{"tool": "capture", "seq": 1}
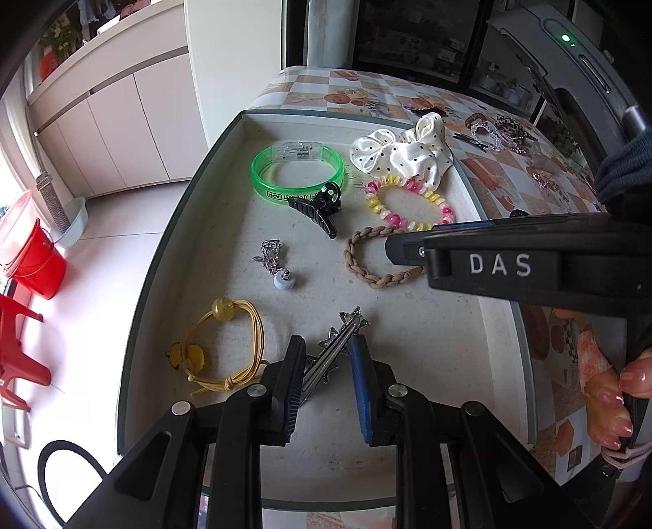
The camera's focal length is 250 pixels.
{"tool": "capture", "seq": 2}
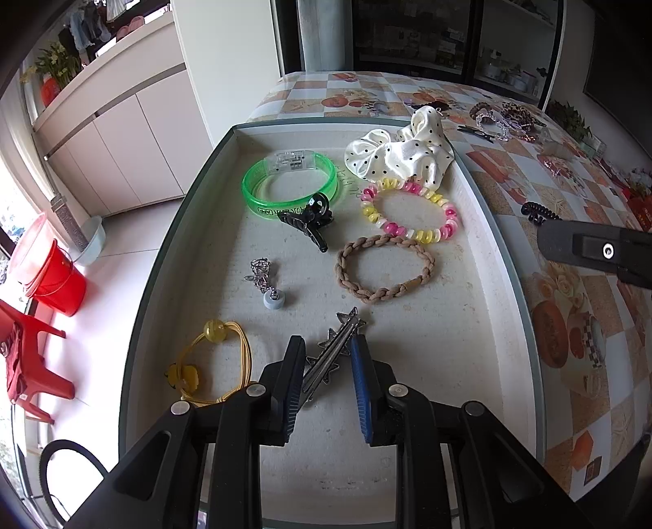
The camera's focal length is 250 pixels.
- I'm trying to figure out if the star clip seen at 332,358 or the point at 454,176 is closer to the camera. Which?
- the star clip seen at 332,358
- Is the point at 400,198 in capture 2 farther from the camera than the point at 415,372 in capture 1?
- yes
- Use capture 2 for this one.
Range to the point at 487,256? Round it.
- 14 cm
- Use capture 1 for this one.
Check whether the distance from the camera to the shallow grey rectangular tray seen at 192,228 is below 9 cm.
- no
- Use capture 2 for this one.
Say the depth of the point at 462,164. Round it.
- 17 cm
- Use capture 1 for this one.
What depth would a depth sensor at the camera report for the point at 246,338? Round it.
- 13 cm
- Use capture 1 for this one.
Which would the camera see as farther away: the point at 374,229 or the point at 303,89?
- the point at 303,89
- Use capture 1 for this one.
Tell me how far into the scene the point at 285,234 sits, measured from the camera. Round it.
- 17 cm
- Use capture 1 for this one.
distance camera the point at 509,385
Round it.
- 11 cm
